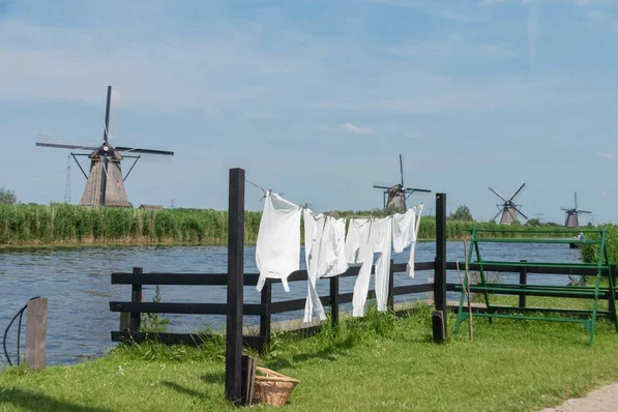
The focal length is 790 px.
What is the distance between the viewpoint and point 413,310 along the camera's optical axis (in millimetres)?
13986

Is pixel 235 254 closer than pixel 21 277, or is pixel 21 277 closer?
pixel 235 254

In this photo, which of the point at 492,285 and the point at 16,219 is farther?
the point at 16,219

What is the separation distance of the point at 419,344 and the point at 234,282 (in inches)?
179

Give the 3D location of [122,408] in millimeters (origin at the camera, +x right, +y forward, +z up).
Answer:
(-1713, 7272, -1861)

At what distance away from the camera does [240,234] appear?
7.68m

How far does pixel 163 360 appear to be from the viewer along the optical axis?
1048 centimetres

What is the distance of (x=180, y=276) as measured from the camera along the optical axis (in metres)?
10.7

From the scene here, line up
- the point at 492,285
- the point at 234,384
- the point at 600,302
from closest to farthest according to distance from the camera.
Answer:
1. the point at 234,384
2. the point at 492,285
3. the point at 600,302

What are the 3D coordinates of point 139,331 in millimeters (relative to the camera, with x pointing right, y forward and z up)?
(-2394, 11155, -1774)

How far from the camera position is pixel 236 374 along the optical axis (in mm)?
7496

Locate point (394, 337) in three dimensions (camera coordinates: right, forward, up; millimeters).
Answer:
(1296, 11930, -1991)

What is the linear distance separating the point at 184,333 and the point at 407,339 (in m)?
3.35

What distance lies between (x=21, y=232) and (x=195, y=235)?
11283mm

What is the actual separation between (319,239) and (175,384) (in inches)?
99.8

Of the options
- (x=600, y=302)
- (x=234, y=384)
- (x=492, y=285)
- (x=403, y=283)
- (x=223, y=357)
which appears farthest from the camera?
(x=403, y=283)

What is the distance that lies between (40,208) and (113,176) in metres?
19.6

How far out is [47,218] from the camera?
40.6 m

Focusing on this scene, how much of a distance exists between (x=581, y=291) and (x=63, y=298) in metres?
14.4

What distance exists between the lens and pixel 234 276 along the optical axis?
7.62m

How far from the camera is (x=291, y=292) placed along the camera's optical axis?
77.5 ft

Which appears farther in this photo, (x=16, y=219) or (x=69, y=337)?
(x=16, y=219)

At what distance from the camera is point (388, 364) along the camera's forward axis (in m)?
9.62
